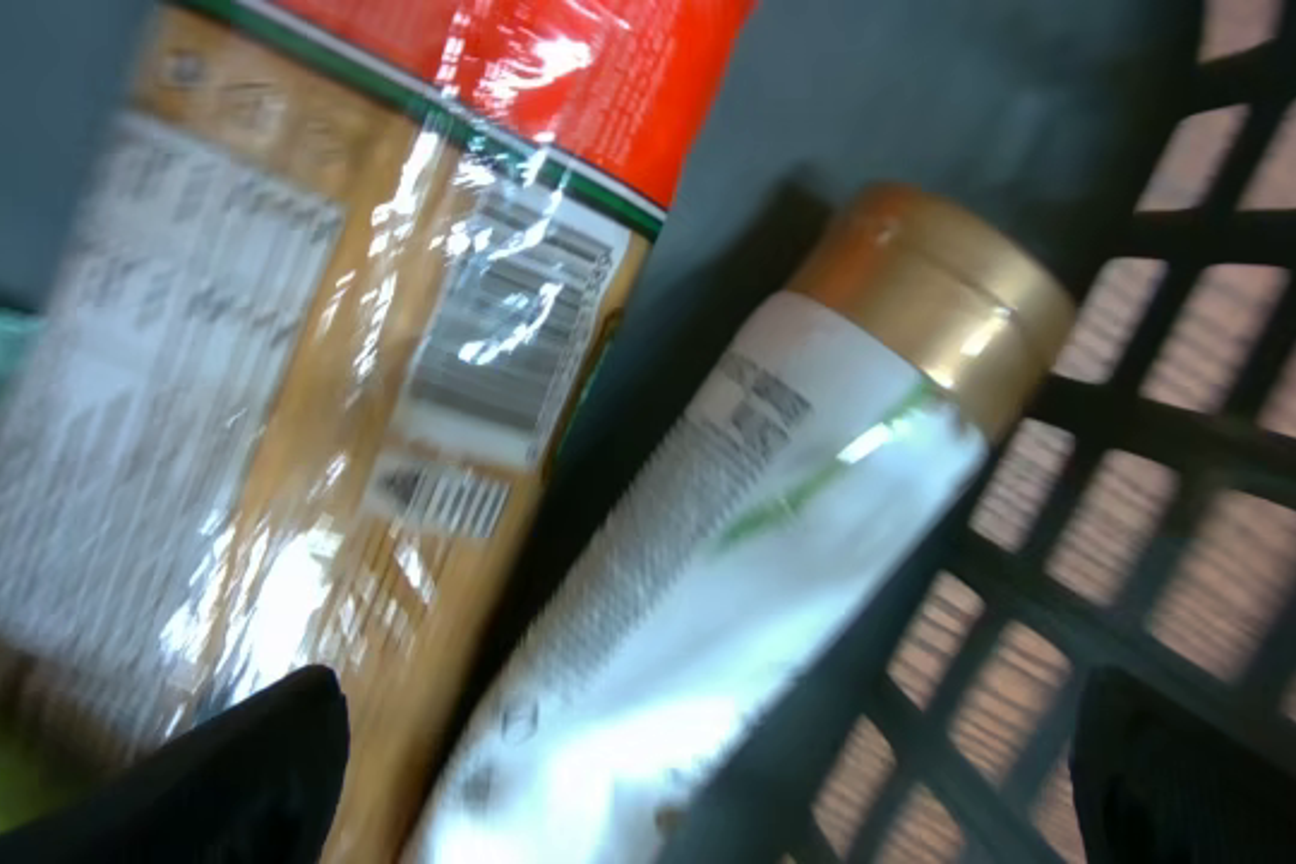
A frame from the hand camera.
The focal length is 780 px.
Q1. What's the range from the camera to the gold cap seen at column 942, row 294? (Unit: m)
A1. 0.127 m

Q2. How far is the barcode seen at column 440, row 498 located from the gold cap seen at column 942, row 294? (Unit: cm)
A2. 8.9 cm

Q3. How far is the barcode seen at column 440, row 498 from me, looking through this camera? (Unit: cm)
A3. 12.9 cm

